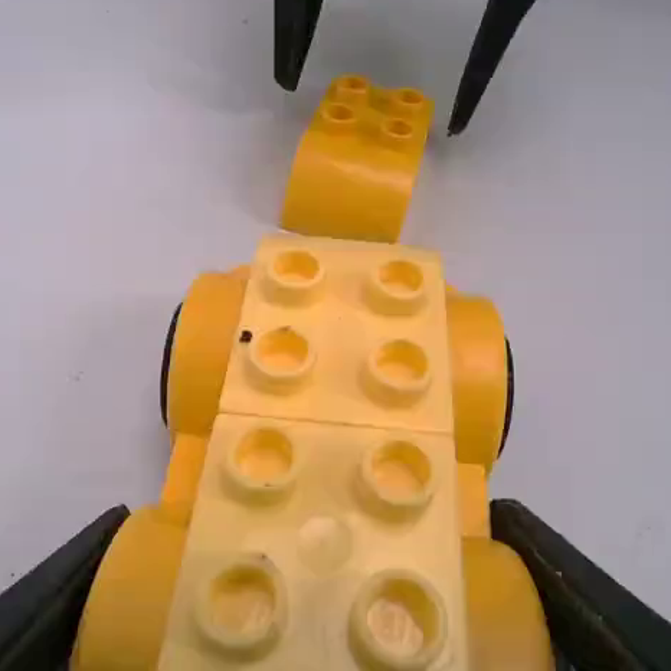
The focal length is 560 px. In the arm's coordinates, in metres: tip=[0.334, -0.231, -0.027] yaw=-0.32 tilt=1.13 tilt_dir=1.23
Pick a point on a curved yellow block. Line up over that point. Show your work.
Curved yellow block: pixel (509, 635)
Going straight down, the gripper lands at: (311, 534)
Gap right in the picture: about 0.021 m
Gap up in the picture: about -0.019 m
Picture right, in the arm's axes = (cos(yaw), sin(yaw)) = (cos(-0.32), sin(-0.32)) = (0.949, -0.315)
Picture up, in the arm's axes = (-sin(yaw), cos(yaw)) = (0.315, 0.949)
Move = gap right * picture right + gap up * picture up = 0.021 * (0.949, -0.315) + (-0.019) * (0.315, 0.949) = (0.014, -0.025) m
New position = tip + move = (0.334, -0.231) + (0.014, -0.025) = (0.348, -0.256) m
Length of the move = sqrt(0.014^2 + (-0.025)^2) = 0.029 m
Lined up already (within 0.02 m)? 0.029 >= 0.02, so no
